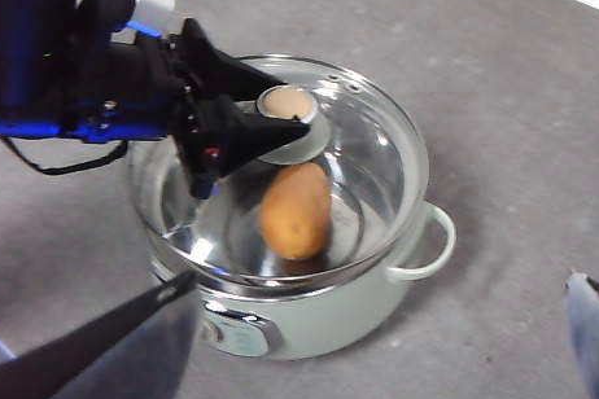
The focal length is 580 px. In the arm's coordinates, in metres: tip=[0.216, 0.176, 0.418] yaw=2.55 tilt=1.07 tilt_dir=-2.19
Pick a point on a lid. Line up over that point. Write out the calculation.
Lid: at (367, 156)
Going straight down, the gripper lands: below the picture
Gap right in the picture ≈ 0.001 m
Gap up in the picture ≈ 0.293 m
Picture right, in the arm's axes = (cos(yaw), sin(yaw)) = (cos(2.55), sin(2.55)) = (-0.830, 0.558)
Picture up, in the arm's axes = (-sin(yaw), cos(yaw)) = (-0.558, -0.830)
Move = gap right · picture right + gap up · picture up = 0.001 · (-0.830, 0.558) + 0.293 · (-0.558, -0.830) = (-0.164, -0.243) m
New position = tip + move = (0.216, 0.176) + (-0.164, -0.243) = (0.052, -0.067) m
Length of the move = √((-0.164)² + (-0.243)²) = 0.293 m
Lined up before the move (within 0.02 m)? 0.293 ≥ 0.02, so no
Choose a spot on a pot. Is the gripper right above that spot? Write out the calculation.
Pot: at (349, 318)
Going straight down, the gripper lands: below the picture
Gap right in the picture ≈ -0.010 m
Gap up in the picture ≈ 0.145 m
Picture right, in the arm's axes = (cos(yaw), sin(yaw)) = (cos(2.55), sin(2.55)) = (-0.830, 0.558)
Picture up, in the arm's axes = (-sin(yaw), cos(yaw)) = (-0.558, -0.830)
Move = gap right · picture right + gap up · picture up = -0.010 · (-0.830, 0.558) + 0.145 · (-0.558, -0.830) = (-0.073, -0.126) m
New position = tip + move = (0.216, 0.176) + (-0.073, -0.126) = (0.143, 0.050) m
Length of the move = √((-0.073)² + (-0.126)²) = 0.146 m
Lined up (within 0.02 m)? 0.146 ≥ 0.02, so no
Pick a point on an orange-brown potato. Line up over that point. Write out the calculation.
Orange-brown potato: at (297, 206)
Going straight down, the gripper lands: below the picture
Gap right in the picture ≈ -0.058 m
Gap up in the picture ≈ 0.232 m
Picture right, in the arm's axes = (cos(yaw), sin(yaw)) = (cos(2.55), sin(2.55)) = (-0.830, 0.558)
Picture up, in the arm's axes = (-sin(yaw), cos(yaw)) = (-0.558, -0.830)
Move = gap right · picture right + gap up · picture up = -0.058 · (-0.830, 0.558) + 0.232 · (-0.558, -0.830) = (-0.081, -0.225) m
New position = tip + move = (0.216, 0.176) + (-0.081, -0.225) = (0.135, -0.049) m
Length of the move = √((-0.081)² + (-0.225)²) = 0.239 m
Lined up before the move (within 0.02 m)? 0.239 ≥ 0.02, so no
